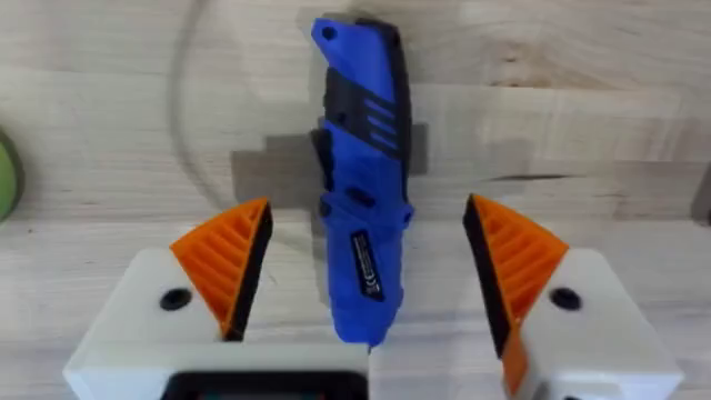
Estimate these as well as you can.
depth of pixel (529, 71):
242 mm
camera depth of the screwdriver located at (364, 200):
220 mm
farther item, pixel (673, 340) vs pixel (93, 38):
pixel (673, 340)
measured depth of pixel (42, 376):
296 mm
range to pixel (292, 37):
221 mm
pixel (252, 81) camera distance:
228 mm
estimated 3D distance, pixel (252, 81) to the screwdriver located at (364, 200):
92 mm
pixel (426, 295) depth value:
301 mm
